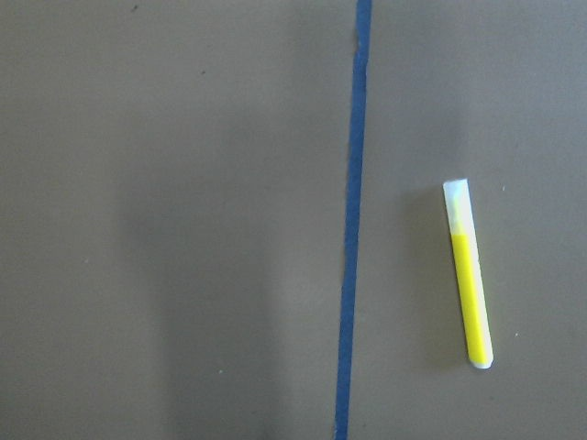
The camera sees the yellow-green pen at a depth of 29.1 centimetres.
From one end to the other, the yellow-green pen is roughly 13.4 centimetres.
